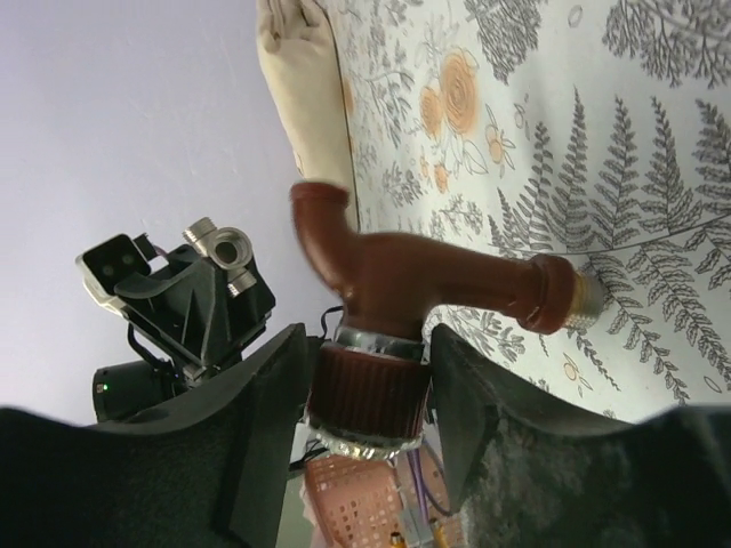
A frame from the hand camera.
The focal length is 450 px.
1. Is the spot at (126, 145) farther from the camera than the red-brown faucet near (434, 280)?
Yes.
2. Tell me the distance from the viewpoint to the spot at (486, 122).
Approx. 200 mm.
3. Find the depth of the spot at (527, 507).
Approx. 61 mm.
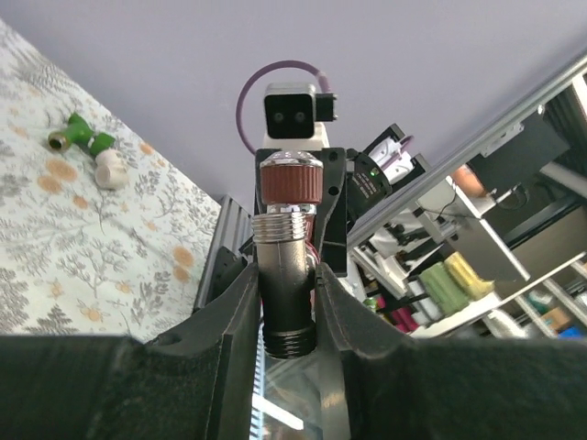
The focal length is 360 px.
4. Is the spot at (250, 335) farther from the camera than the spot at (341, 132)?
No.
5. Tell me the distance from the viewpoint to the spot at (18, 230).
Approx. 365 mm.
6. Find the depth of the spot at (267, 322).
Approx. 130 mm.
